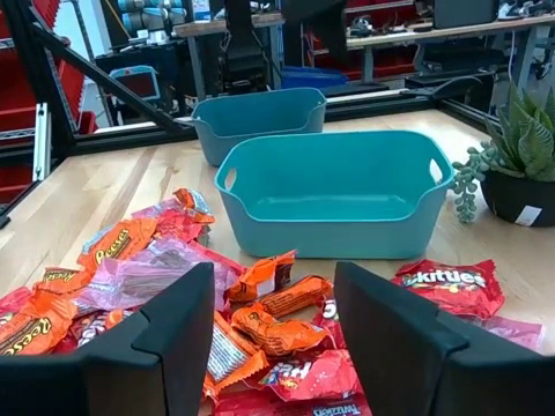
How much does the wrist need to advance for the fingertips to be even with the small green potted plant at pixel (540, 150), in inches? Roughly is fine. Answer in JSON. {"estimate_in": 8}
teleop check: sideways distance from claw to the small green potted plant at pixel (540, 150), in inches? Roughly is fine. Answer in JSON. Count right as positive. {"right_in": 9}
